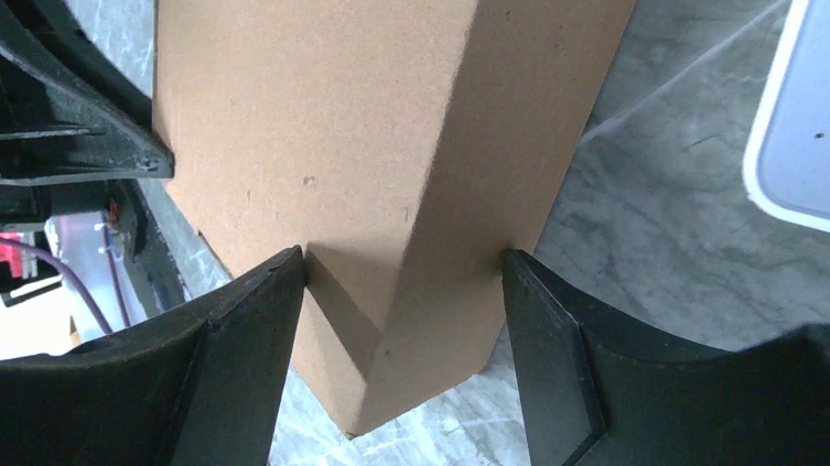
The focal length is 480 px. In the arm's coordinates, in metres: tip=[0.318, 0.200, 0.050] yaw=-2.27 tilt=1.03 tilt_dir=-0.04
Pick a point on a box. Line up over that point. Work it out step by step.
Box: at (384, 64)
Spot straight below the gripper: (404, 259)
Offset right in the image ≈ 0.018 m (as if seen from straight overhead; perspective puts the point's pixel left of the landing spot)
Offset up in the image ≈ 0.055 m
Image right, in the arm's axes = (cos(yaw), sin(yaw)) = (cos(-2.27), sin(-2.27)) = (-0.644, -0.765)
Image up, in the arm's axes = (-sin(yaw), cos(yaw)) = (0.765, -0.644)
Move = offset right · image right + offset up · image up = 0.018 · (-0.644, -0.765) + 0.055 · (0.765, -0.644) = (0.030, -0.049) m
Goal = tip + move = (0.318, 0.200) + (0.030, -0.049) = (0.348, 0.151) m
Length of the move = √(0.030² + (-0.049)²) = 0.057 m
Lined up before moving (within 0.02 m)? 0.057 ≥ 0.02, so no
